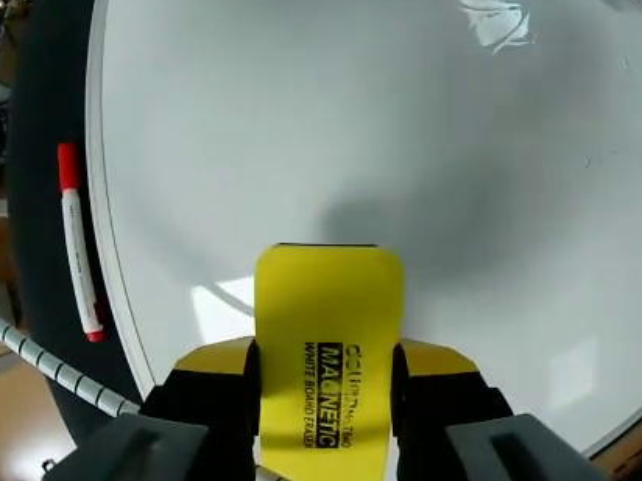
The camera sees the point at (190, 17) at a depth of 18.0 cm.
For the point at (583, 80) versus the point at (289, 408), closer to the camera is the point at (289, 408).
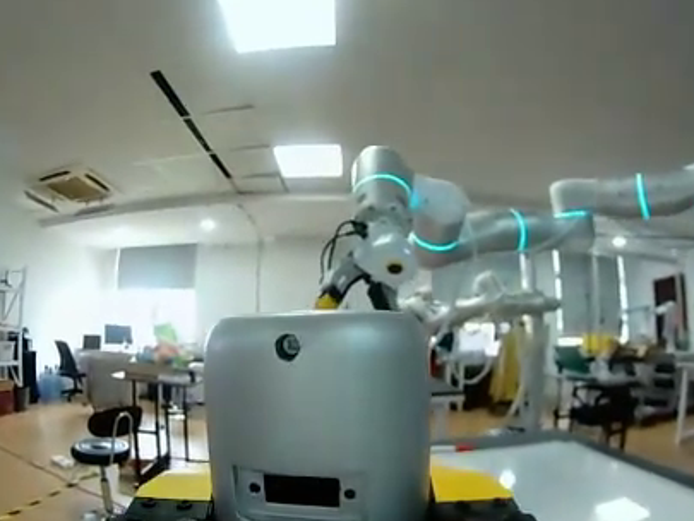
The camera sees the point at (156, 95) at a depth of 215.3 cm.
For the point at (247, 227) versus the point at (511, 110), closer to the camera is the point at (511, 110).
